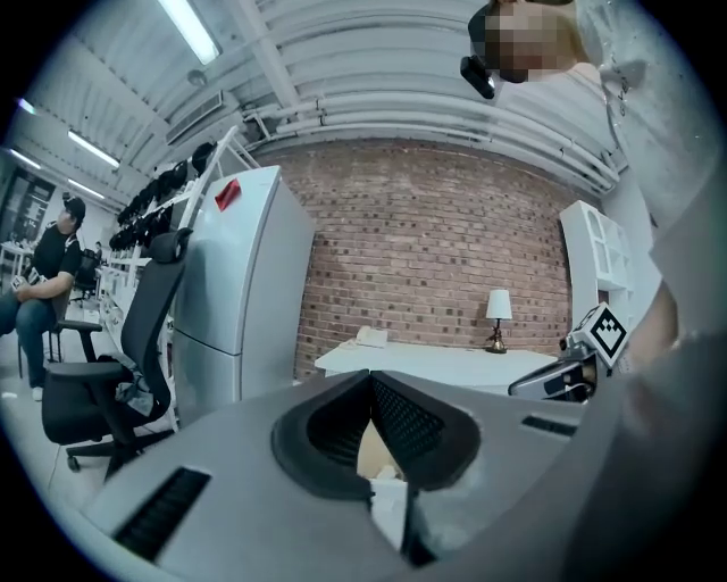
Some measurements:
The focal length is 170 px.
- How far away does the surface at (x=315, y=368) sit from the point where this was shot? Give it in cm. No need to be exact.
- 108 centimetres
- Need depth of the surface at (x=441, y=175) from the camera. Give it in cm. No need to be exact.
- 119 centimetres
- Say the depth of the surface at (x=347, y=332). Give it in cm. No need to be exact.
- 109 centimetres
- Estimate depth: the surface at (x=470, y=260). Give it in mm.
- 1066 millimetres
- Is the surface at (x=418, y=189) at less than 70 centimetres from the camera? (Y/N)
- N
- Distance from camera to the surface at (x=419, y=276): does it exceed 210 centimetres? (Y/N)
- N
